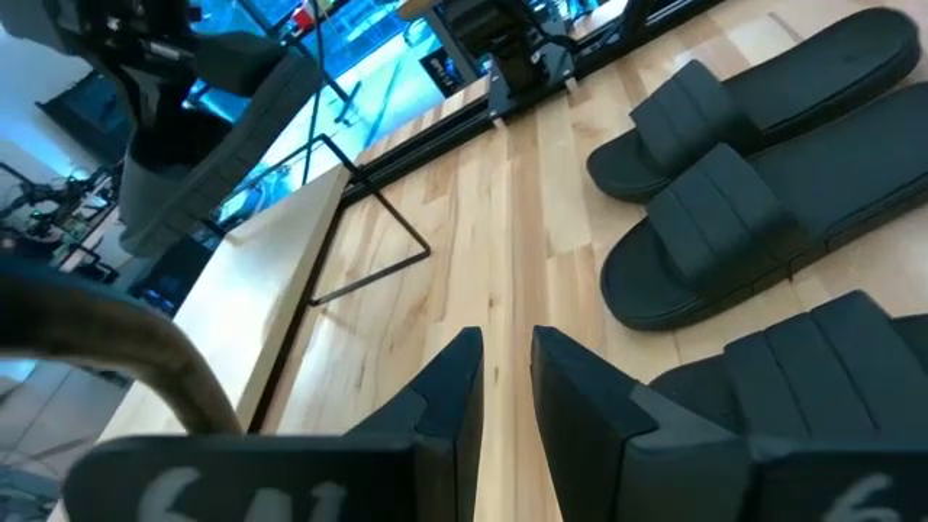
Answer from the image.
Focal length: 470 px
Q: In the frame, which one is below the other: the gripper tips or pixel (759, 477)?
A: Pixel (759, 477).
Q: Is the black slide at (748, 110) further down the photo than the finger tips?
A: No.
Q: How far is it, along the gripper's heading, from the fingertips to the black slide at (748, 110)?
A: 28.8 centimetres.
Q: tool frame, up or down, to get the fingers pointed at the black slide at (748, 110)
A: Up.
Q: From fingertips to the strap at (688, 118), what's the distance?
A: 32.4 centimetres.
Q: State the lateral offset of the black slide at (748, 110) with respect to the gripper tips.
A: Right 20.9 centimetres.
